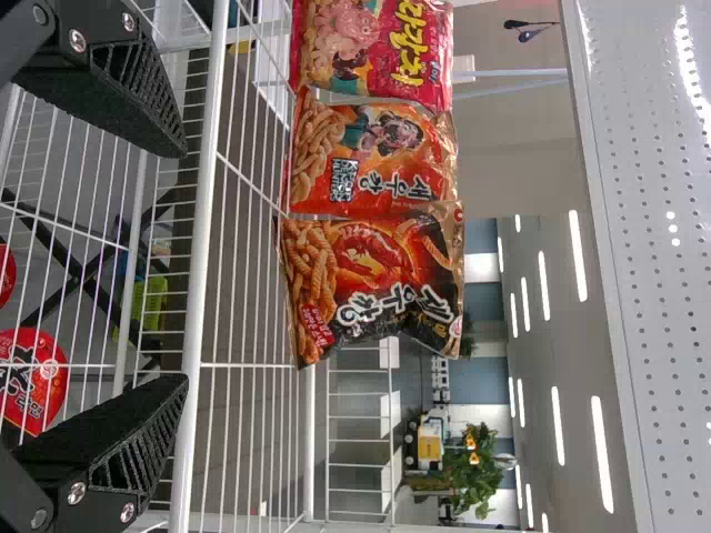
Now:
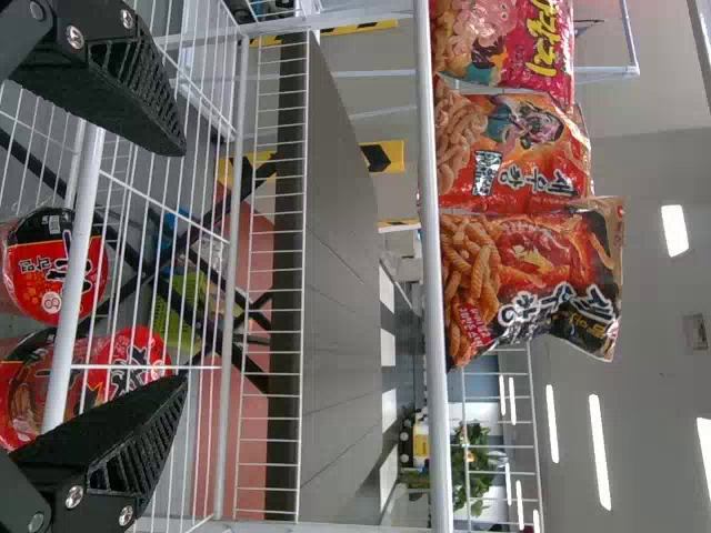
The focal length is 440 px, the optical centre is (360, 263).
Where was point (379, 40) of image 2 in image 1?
hidden
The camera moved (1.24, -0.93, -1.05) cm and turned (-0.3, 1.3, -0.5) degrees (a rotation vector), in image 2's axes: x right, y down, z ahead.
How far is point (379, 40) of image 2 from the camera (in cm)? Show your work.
In image 1: hidden, so can't triangulate
Estimated depth ≈ 183.3 cm
